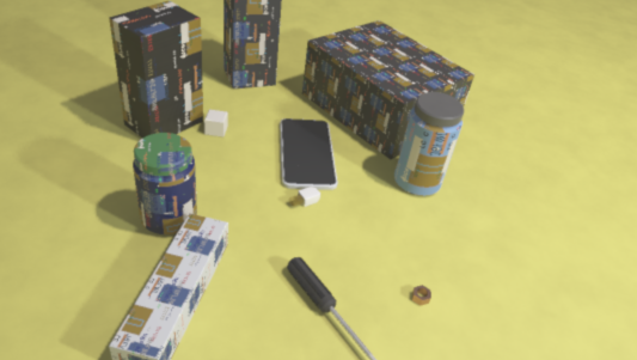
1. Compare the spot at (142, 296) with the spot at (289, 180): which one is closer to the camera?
spot at (142, 296)
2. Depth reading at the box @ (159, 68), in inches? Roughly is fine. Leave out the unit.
28
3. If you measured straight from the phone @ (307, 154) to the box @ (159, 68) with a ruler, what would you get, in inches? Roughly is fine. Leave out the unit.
9
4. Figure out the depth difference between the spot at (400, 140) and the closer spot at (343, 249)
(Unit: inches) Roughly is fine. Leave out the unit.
5
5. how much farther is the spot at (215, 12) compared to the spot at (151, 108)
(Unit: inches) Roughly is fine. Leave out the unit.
15
